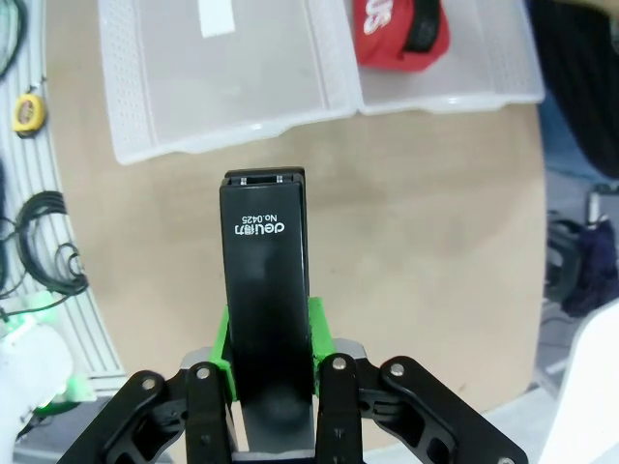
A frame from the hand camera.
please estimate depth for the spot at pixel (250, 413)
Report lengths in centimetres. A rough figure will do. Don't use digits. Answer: eleven centimetres
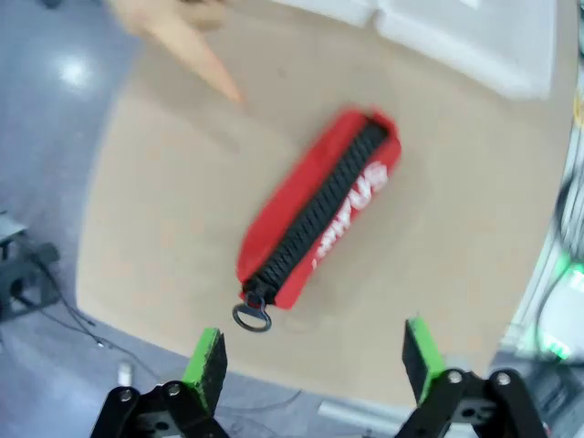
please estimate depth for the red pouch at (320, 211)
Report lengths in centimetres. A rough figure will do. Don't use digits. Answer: twenty-seven centimetres
